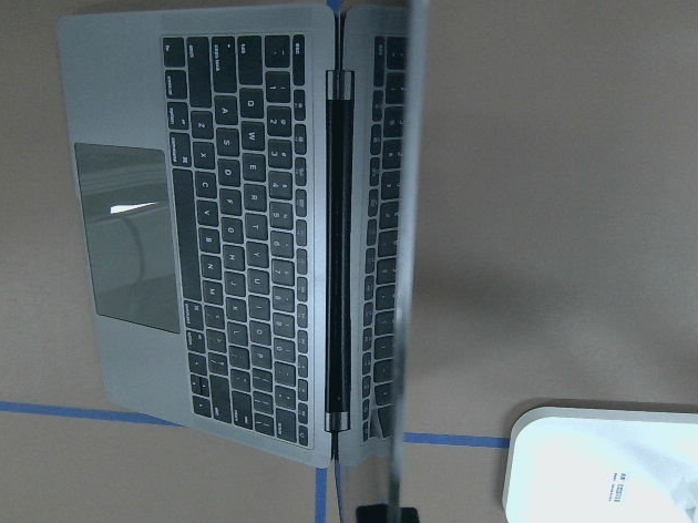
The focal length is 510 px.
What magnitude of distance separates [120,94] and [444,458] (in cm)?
36.6

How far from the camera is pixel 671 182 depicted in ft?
1.112

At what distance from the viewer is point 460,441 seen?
0.412 metres

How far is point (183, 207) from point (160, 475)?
25.6 cm

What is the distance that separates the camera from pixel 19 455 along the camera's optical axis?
1.527 feet

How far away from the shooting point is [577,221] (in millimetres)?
350

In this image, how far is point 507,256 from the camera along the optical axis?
36.1 cm

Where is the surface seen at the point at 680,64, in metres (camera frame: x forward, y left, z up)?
(0.317, -0.206, 0.122)

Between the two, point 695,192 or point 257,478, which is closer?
point 695,192

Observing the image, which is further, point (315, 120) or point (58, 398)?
point (58, 398)

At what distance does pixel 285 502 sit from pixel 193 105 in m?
0.340

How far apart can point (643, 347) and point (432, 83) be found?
24.4cm

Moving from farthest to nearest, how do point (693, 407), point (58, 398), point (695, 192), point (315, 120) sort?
point (58, 398)
point (693, 407)
point (695, 192)
point (315, 120)

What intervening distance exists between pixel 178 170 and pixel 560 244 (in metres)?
0.265

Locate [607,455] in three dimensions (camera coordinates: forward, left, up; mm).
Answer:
(393, -198, -149)

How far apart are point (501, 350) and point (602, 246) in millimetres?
103

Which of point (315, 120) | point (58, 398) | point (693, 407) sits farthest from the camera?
point (58, 398)

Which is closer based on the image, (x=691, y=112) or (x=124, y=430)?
(x=691, y=112)

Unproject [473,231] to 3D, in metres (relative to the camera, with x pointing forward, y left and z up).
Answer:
(0.358, -0.087, 0.021)

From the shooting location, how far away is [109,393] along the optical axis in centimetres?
43.5

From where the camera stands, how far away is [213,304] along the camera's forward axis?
1.210ft

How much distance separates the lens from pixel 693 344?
1.216ft

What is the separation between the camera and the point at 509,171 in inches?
13.47
